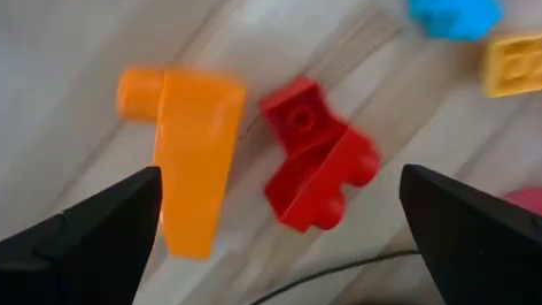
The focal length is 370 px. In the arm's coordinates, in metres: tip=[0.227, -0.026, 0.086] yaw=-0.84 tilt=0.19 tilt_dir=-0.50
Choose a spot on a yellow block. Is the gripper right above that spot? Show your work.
Yellow block: at (540, 60)
Spot straight below the gripper: (246, 115)
Offset right in the picture ≈ 0.173 m
Offset up in the picture ≈ 0.019 m
Picture right, in the arm's axes = (cos(yaw), sin(yaw)) = (cos(-0.84), sin(-0.84)) = (0.667, -0.745)
Picture up, in the arm's axes = (-sin(yaw), cos(yaw)) = (0.745, 0.667)
Move = offset right × picture right + offset up × picture up = 0.173 × (0.667, -0.745) + 0.019 × (0.745, 0.667) = (0.130, -0.116) m
Goal = tip + move = (0.227, -0.026) + (0.130, -0.116) = (0.357, -0.142) m
Distance to move = √(0.130² + (-0.116)²) = 0.174 m
Lined up (within 0.02 m)? 0.174 ≥ 0.02, so no
